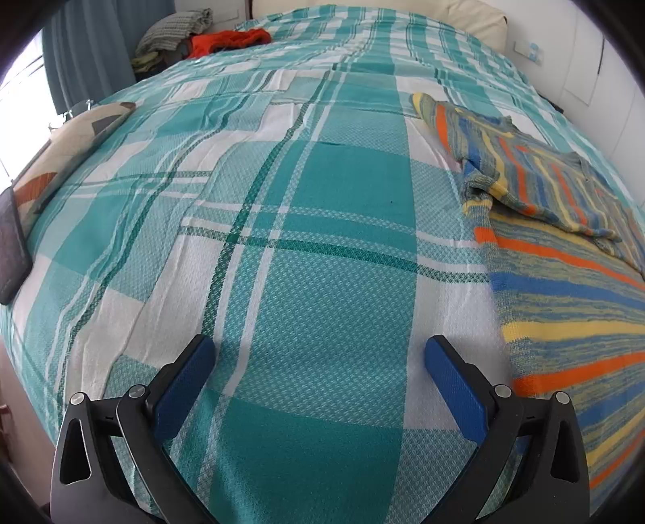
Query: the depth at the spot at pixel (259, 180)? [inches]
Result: 5.7
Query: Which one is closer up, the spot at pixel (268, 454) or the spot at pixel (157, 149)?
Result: spot at pixel (268, 454)
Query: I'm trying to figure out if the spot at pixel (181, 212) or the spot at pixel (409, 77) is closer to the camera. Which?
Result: spot at pixel (181, 212)
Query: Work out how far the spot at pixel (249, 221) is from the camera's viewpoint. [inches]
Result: 5.0
